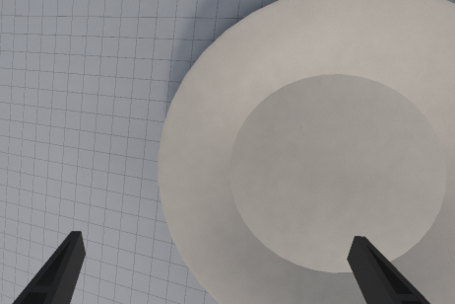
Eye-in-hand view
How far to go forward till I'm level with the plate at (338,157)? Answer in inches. Approximately 3.2 inches.
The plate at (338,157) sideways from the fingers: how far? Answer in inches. Right 3.0 inches.
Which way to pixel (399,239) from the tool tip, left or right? Right.
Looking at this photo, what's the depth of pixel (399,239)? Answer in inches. Approximately 7.9 inches.
